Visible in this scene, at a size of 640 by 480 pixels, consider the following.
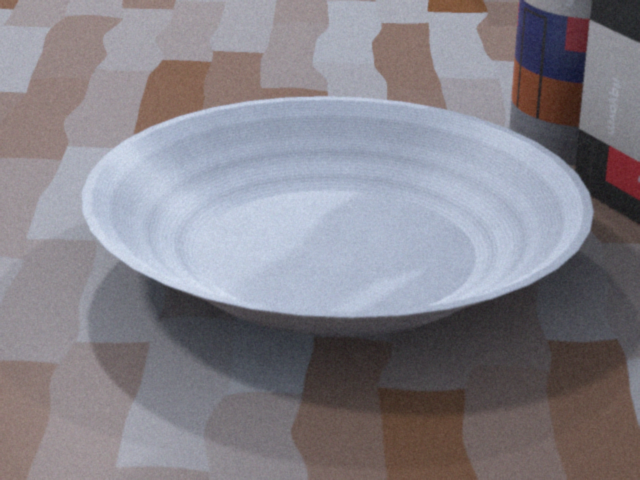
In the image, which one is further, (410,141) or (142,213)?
(410,141)

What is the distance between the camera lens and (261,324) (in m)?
0.50

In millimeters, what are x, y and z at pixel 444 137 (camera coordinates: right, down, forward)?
(43, -35, 583)

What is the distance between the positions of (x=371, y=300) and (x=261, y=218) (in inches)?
2.53

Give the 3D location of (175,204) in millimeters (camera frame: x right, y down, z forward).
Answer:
(-47, -12, 553)

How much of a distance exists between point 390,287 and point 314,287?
0.076ft

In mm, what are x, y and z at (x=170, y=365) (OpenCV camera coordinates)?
(-42, 35, 482)

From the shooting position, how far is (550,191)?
1.784ft

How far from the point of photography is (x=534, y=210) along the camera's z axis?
541mm

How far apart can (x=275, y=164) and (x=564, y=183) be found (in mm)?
101

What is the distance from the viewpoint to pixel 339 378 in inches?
18.80

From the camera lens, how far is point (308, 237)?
546mm

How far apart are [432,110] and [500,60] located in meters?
0.12

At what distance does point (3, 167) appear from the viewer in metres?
0.60

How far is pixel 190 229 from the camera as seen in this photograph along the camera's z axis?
54.6cm

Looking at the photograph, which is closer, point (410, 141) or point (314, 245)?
point (314, 245)

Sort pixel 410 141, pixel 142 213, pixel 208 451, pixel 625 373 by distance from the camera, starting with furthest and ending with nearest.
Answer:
1. pixel 410 141
2. pixel 142 213
3. pixel 625 373
4. pixel 208 451

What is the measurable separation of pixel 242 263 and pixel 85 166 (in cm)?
9.8

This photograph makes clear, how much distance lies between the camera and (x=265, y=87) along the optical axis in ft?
2.20

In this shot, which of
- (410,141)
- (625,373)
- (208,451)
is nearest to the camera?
(208,451)

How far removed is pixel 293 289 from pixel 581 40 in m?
0.15

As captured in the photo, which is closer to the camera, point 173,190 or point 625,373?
point 625,373

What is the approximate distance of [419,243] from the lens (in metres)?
0.54
